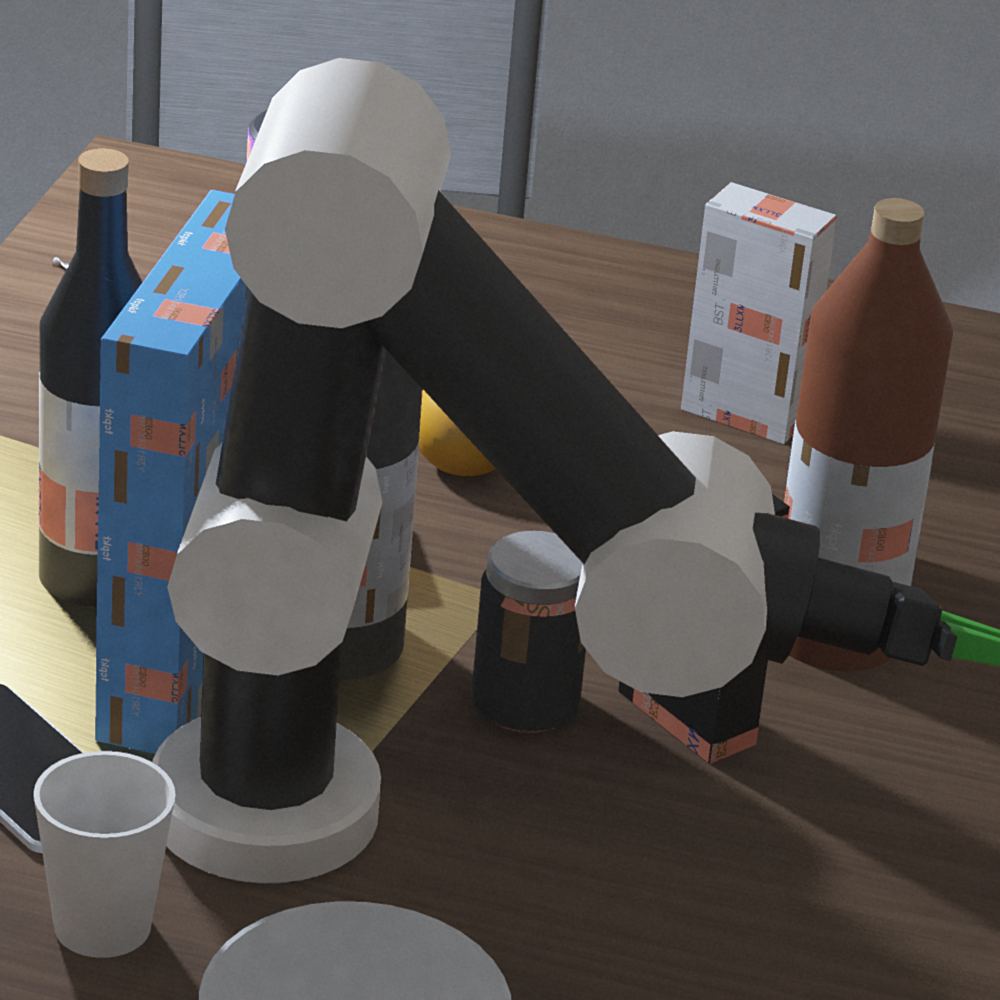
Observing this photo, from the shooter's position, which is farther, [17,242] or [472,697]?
[17,242]

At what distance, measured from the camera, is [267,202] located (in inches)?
69.56

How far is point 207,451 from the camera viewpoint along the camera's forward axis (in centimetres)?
201.8

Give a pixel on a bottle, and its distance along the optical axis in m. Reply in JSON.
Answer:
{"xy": [870, 412], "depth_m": 2.116}

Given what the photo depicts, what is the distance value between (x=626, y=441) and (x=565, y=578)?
0.24 m

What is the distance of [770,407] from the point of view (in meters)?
2.44

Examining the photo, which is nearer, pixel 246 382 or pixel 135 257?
pixel 246 382

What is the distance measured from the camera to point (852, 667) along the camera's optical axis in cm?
221.8

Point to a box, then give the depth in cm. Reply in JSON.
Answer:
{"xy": [755, 309], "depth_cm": 241.0}

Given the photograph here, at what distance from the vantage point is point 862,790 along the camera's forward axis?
2114 millimetres

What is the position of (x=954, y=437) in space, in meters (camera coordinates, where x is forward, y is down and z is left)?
(2.476, -0.045, -0.325)

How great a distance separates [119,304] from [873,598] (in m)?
0.52

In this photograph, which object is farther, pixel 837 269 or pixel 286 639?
pixel 837 269

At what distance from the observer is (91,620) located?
220.4 centimetres

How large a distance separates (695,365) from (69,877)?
2.426 feet

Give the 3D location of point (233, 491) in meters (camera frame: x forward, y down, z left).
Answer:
(1.895, -0.005, 0.146)

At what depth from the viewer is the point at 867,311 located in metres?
2.10

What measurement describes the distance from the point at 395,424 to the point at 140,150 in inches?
29.55

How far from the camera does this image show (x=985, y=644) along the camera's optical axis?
1886mm
